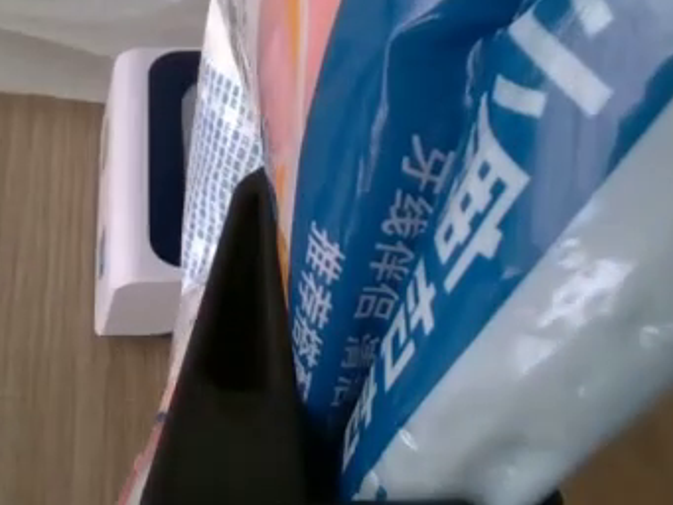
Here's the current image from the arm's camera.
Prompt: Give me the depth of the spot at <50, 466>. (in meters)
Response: About 0.191m.

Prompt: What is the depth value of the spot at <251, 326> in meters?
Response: About 0.085m.

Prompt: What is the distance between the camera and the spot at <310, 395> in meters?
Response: About 0.078m.

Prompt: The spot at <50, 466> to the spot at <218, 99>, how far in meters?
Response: About 0.136m.

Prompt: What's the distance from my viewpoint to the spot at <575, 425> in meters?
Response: About 0.056m.

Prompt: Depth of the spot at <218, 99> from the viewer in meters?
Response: About 0.119m.

